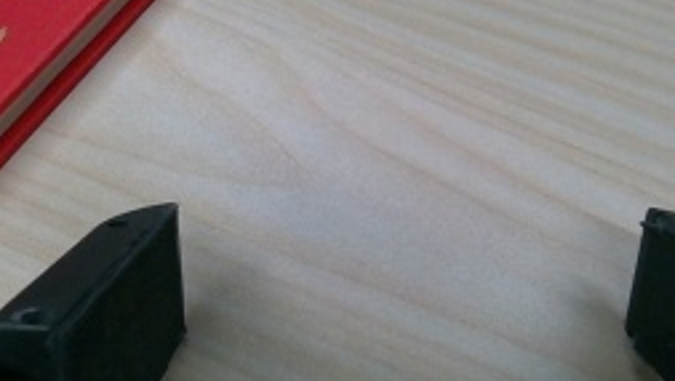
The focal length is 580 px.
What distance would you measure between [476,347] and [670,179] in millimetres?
55

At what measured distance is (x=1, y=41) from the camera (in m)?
0.121

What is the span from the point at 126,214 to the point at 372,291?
0.147 feet

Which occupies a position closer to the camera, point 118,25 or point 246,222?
point 246,222

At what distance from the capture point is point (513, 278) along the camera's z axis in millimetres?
105

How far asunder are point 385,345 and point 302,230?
0.027 metres

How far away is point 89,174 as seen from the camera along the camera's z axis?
0.118 meters

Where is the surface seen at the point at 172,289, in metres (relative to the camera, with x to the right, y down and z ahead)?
(-0.023, 0.014, 0.083)

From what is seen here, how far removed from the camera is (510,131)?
0.122m

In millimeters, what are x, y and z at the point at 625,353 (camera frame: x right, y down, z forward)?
(50, 28, 98)

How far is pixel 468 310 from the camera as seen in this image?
10.3 centimetres

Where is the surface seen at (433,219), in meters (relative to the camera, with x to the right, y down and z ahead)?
(0.019, 0.006, 0.112)

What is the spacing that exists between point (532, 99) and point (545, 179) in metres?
0.020

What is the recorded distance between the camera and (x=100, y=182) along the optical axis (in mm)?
117

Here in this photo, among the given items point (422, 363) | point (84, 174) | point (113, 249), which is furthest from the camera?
point (84, 174)

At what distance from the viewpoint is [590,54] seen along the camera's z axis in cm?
13.2

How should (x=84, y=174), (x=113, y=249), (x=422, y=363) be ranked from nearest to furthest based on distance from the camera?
(x=113, y=249), (x=422, y=363), (x=84, y=174)

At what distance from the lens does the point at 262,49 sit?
0.134m

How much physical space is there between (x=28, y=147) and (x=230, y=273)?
5.3cm

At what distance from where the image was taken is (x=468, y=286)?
105 millimetres

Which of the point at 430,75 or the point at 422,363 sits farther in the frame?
the point at 430,75

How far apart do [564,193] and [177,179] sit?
0.077m

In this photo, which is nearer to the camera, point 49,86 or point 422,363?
point 422,363
